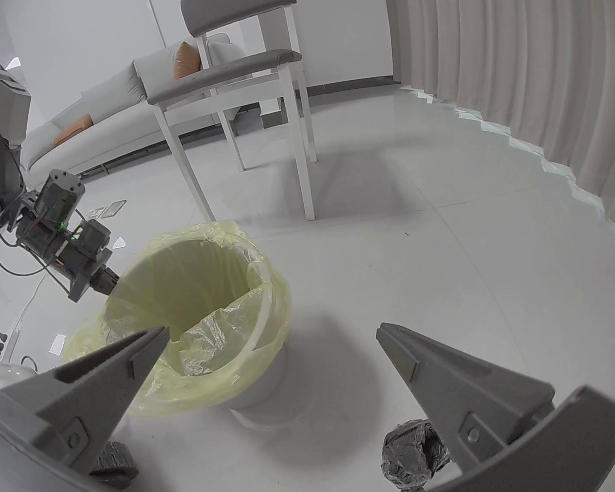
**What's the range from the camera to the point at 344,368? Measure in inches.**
15.1 in

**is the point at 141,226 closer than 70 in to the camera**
yep

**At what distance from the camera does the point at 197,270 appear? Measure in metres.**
0.295 m

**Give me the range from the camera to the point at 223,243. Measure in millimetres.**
286 mm

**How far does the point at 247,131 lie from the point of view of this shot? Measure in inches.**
53.1 in

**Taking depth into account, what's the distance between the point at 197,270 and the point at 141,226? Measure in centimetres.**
71.9 cm

